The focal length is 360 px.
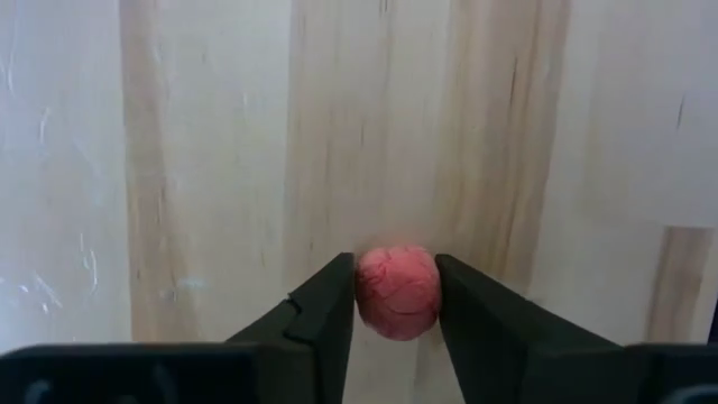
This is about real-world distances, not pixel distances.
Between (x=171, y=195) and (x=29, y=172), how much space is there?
0.123 feet

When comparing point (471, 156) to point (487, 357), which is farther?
point (471, 156)

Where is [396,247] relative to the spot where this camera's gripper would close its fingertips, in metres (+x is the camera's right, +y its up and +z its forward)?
(-0.001, 0.008, -0.010)

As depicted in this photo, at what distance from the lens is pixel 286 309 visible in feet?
0.23

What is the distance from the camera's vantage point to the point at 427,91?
98mm

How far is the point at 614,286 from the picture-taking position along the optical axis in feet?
0.35

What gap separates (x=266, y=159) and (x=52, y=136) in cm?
5.7

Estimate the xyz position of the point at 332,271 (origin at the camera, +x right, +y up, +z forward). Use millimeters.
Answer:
(-7, -16, 91)

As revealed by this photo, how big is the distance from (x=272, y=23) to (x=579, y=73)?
0.08 m

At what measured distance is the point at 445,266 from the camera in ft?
0.31

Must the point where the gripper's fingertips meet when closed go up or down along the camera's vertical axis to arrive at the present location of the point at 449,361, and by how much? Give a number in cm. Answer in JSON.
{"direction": "down", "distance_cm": 2.8}

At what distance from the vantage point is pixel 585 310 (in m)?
0.11

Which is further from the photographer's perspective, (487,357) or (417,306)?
(417,306)

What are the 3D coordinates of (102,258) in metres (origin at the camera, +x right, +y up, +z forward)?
(-0.073, -0.015, 0.101)

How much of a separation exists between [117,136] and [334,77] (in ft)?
0.20

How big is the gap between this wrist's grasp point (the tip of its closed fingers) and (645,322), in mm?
78

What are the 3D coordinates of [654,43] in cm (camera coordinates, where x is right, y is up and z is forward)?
(8.0, 4.4, 9.8)

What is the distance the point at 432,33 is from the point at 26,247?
4.92 inches

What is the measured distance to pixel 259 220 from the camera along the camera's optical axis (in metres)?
0.10

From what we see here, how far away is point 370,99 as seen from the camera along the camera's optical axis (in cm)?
9.8

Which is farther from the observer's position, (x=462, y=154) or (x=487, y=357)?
(x=462, y=154)

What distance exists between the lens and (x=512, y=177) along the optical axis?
102 millimetres

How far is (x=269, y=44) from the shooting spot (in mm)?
94

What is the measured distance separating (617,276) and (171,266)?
0.426 feet

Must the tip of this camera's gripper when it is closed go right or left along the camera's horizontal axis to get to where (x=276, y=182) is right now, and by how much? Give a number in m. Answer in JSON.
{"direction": "left", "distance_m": 0.034}
